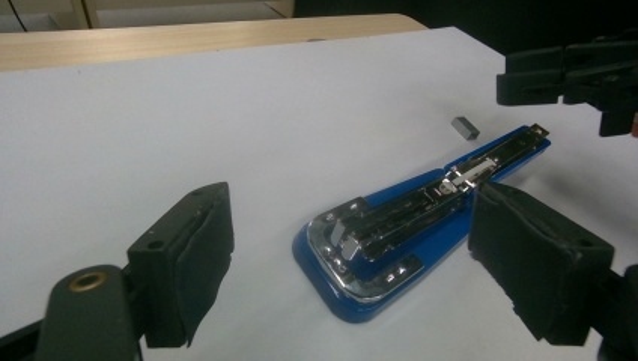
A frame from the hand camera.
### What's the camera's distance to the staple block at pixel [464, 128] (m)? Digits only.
0.298

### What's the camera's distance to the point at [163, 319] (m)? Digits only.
0.067

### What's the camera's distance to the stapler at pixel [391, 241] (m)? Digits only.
0.161

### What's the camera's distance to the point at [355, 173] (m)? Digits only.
0.231

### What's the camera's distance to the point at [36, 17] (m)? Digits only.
1.066

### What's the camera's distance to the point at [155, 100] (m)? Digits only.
0.235

